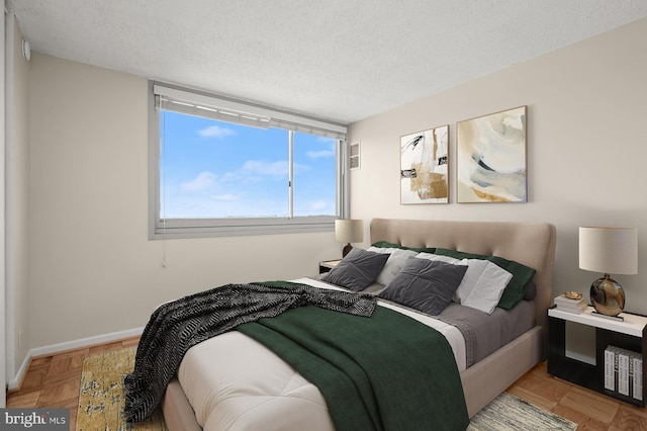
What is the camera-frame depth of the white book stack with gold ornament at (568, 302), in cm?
224.2
